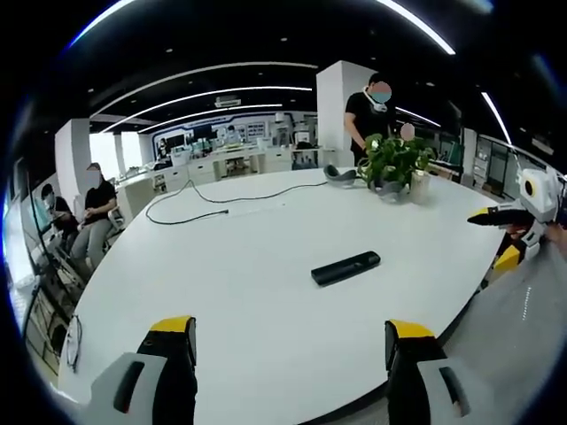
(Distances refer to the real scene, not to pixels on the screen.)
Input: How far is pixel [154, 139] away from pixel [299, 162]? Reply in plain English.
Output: A string stretched from pixel [154, 139] to pixel [299, 162] would measure 5.36 meters.
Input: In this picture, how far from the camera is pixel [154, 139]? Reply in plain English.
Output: The camera is separated from pixel [154, 139] by 4.58 meters.
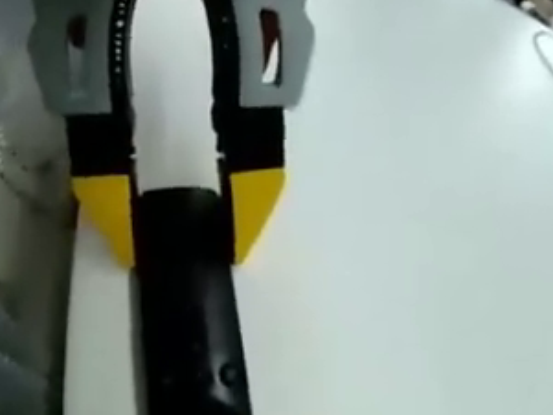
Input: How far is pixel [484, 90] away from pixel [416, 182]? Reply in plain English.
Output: A string stretched from pixel [484, 90] to pixel [416, 182] would measure 0.20 meters.
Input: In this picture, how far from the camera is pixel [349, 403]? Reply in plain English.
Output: The camera is separated from pixel [349, 403] by 0.15 meters.
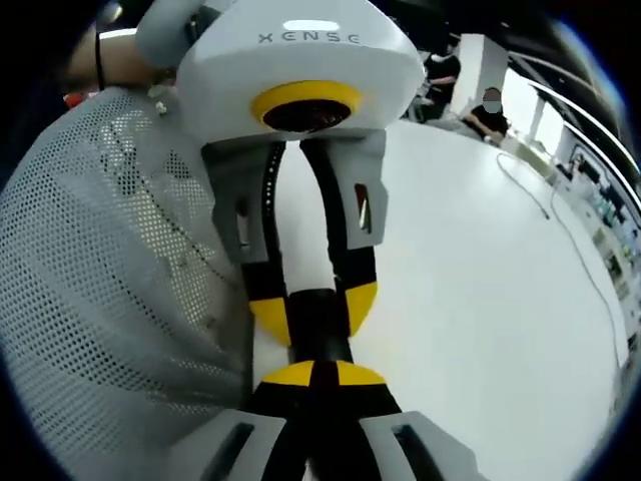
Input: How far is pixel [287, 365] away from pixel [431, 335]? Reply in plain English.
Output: A string stretched from pixel [287, 365] to pixel [431, 335] would measure 0.11 meters.
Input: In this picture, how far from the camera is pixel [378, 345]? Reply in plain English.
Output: The camera is separated from pixel [378, 345] by 0.15 meters.
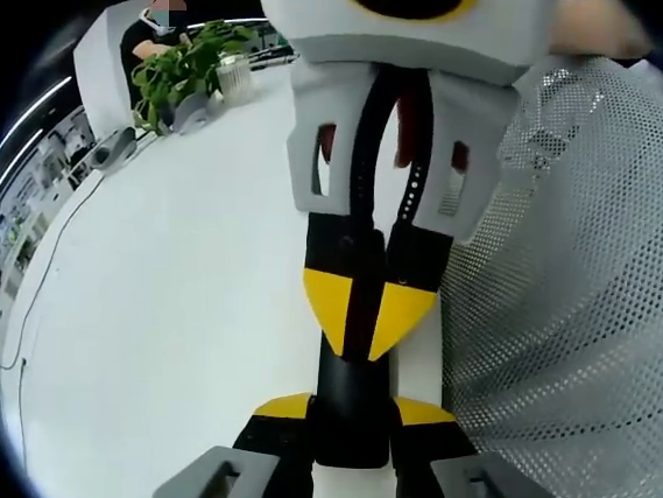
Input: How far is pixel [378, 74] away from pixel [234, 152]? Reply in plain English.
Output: A string stretched from pixel [378, 74] to pixel [234, 152] would measure 0.31 meters.
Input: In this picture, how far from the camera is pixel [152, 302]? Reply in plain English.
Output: The camera is separated from pixel [152, 302] by 0.17 meters.
